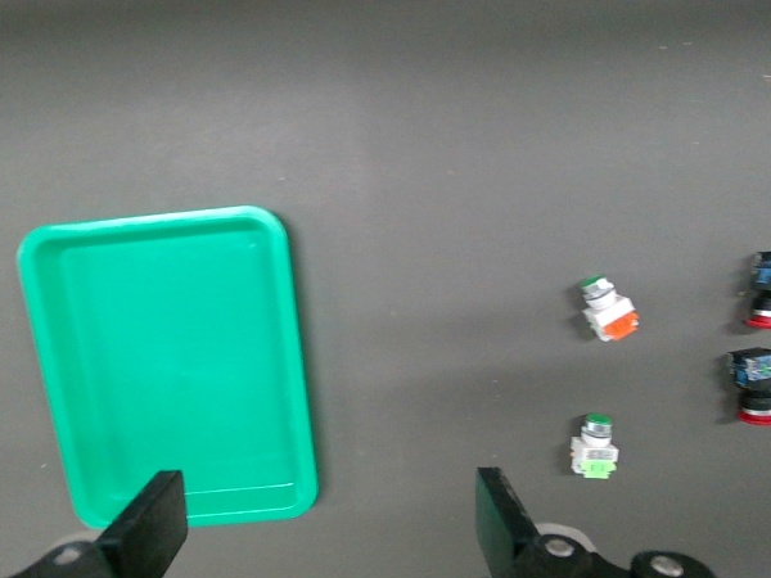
* **measured fingertip distance to the grey orange-ended button near x=611, y=312:** 42 centimetres
* **fingertips to the grey green-ended button near x=595, y=447 along approach axis:** 35 centimetres
* **distance from fingertips to the green tray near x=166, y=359:** 42 centimetres
* **the grey green-ended button near x=595, y=447 horizontal side vs hand:** right
